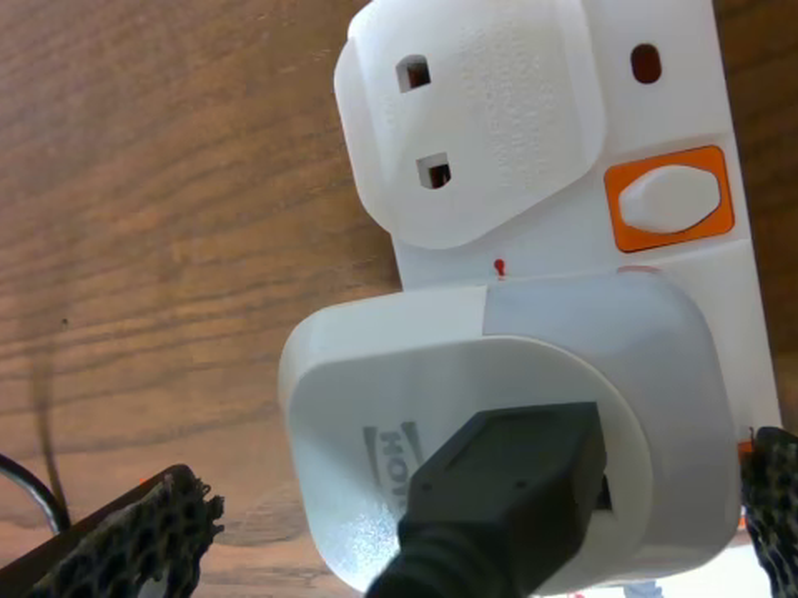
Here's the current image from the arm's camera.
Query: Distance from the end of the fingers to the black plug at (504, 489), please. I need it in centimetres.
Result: 5.2
